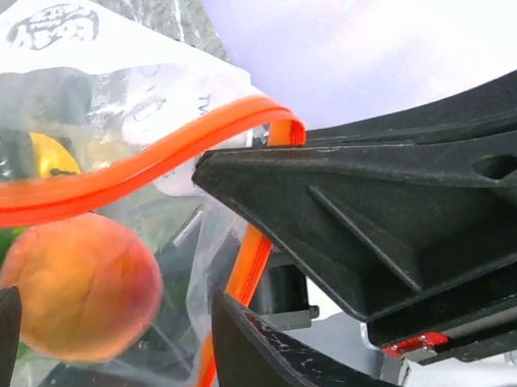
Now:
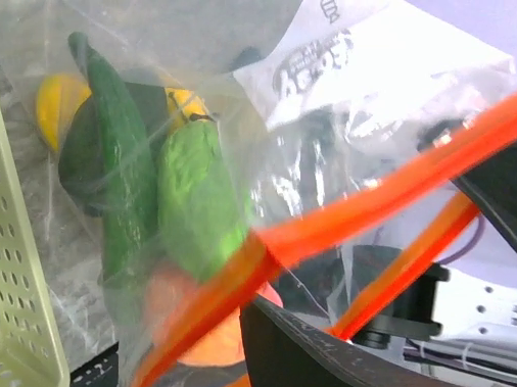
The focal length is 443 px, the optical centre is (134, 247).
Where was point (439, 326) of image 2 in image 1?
[316, 308]
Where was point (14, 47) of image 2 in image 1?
out of view
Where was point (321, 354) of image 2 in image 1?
on the gripper
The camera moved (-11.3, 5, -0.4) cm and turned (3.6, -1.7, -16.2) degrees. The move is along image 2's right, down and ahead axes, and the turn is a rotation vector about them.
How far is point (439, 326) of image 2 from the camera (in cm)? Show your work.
In image 1: (316, 308)
Lens distortion: small
Without the rotation = (316, 308) rotated by (-3.6, 1.7, 16.2) degrees = (305, 389)
Shift in x = 305 - 439 = -134 px
Pixels from centre = 305 - 134 = 171 px
Depth = (focal length · move right - pixels from centre · move ahead) / shift = (443 · (-11.3) - 171 · (-0.4)) / (-134) = (-5005.9 - (-68.4)) / (-134) = -4937.5 / (-134) = 36.8 cm
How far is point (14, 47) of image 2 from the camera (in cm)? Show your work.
In image 1: out of view, so can't triangulate
Estimated depth ≈ 30.5 cm
